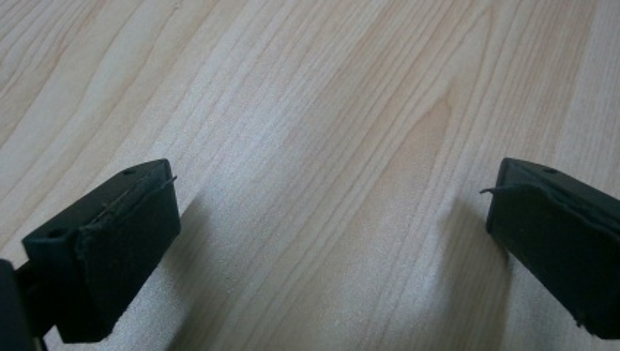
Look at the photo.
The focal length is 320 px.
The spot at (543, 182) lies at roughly seven centimetres from the camera.
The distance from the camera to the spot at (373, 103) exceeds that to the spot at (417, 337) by three centimetres.
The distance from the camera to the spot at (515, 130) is eleven centimetres.
